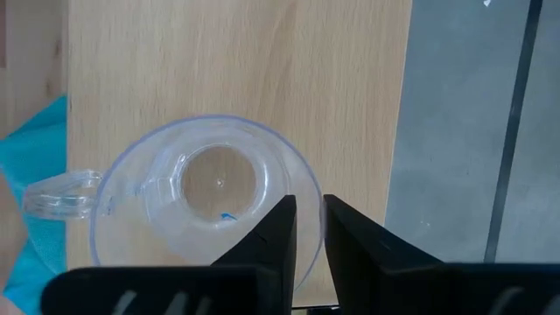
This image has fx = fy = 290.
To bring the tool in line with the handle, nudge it left.
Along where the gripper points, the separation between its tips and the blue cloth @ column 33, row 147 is 14.6 cm.
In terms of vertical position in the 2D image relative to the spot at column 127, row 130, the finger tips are further down.
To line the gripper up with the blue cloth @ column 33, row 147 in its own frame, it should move 24.0 cm left and 2.5 cm down.
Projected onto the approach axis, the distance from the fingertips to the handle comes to 3.2 cm.
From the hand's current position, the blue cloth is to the left.
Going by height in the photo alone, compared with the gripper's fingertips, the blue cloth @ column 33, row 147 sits higher.
